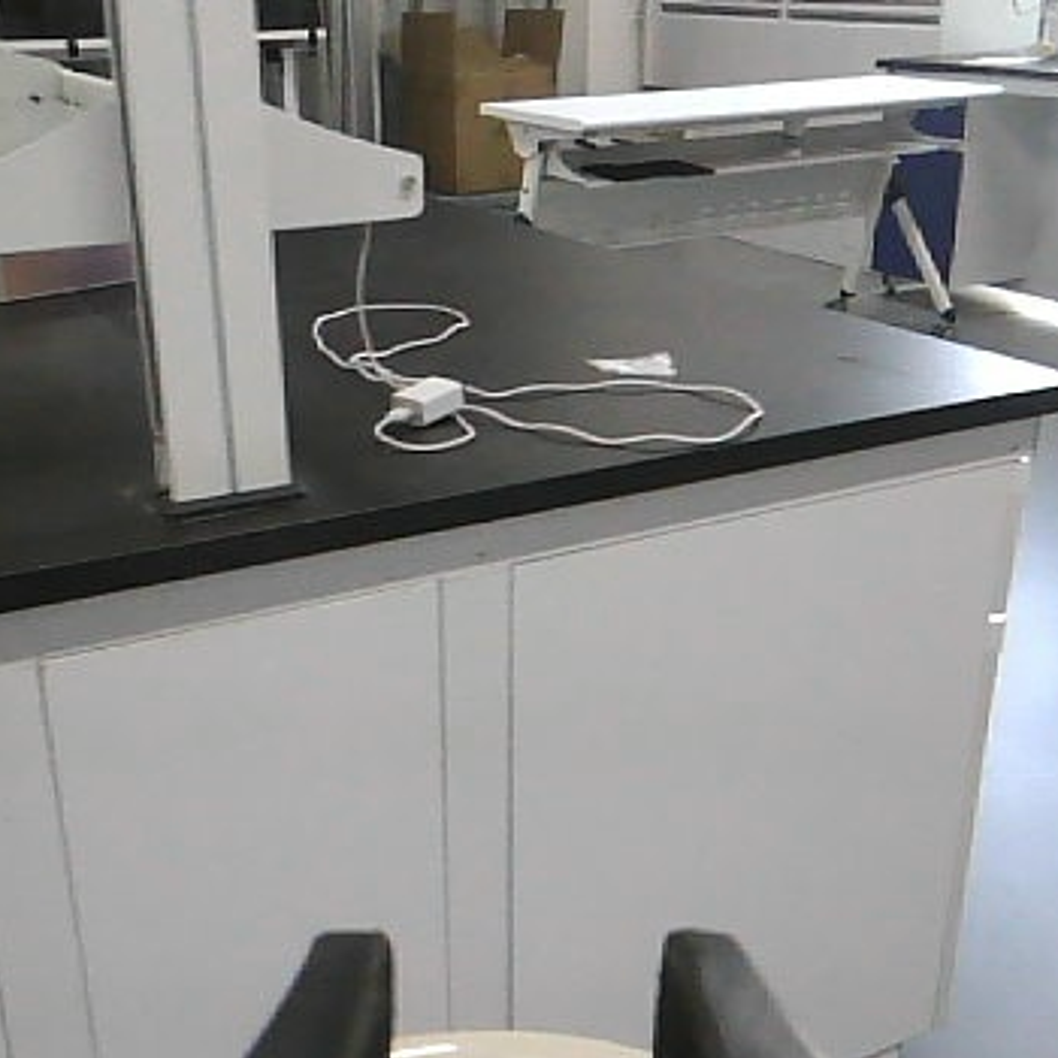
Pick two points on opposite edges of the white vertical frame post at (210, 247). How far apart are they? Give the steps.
Real size ≈ 8.3 cm
Endpoints: (141, 254), (271, 241)
Size in pixels = sqrt((271 - 141)^2 + (254 - 241)^2) = 131 px
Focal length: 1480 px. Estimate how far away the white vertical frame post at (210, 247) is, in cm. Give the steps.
Depth = focal length * real size / size in pixels = 1480 * 8.3 / 131 = 93.8 cm
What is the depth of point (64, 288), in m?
1.643
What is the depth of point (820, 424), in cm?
116.7
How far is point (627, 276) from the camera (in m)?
1.709
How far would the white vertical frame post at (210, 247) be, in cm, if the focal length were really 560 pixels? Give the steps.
Depth = focal length * real size / size in pixels = 560 * 8.3 / 131 = 35.5 cm
